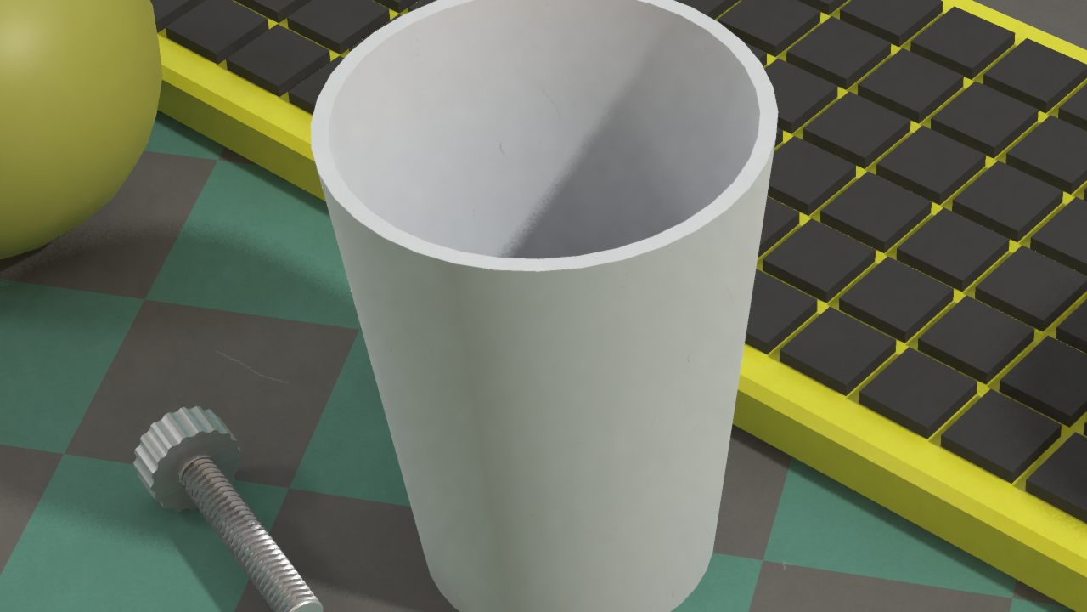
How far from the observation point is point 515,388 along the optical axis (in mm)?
518

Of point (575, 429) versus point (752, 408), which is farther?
point (752, 408)

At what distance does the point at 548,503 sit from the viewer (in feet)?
1.774

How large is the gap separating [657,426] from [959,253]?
113 millimetres

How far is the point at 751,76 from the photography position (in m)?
0.531

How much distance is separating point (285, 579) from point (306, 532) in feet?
0.090

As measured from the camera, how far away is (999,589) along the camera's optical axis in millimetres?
577

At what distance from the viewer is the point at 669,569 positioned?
566mm

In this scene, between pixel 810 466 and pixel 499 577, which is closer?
pixel 499 577

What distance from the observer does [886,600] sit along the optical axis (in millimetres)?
576

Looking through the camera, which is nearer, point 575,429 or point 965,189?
point 575,429

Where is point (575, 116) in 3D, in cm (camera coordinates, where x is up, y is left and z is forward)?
(3.4, -0.6, 56.7)

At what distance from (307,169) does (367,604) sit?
0.393 ft

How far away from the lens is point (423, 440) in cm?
54.3

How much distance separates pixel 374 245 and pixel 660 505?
3.05 inches

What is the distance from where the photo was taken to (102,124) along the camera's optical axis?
0.627 meters

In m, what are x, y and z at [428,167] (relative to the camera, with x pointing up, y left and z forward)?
(0.025, 0.021, 0.563)
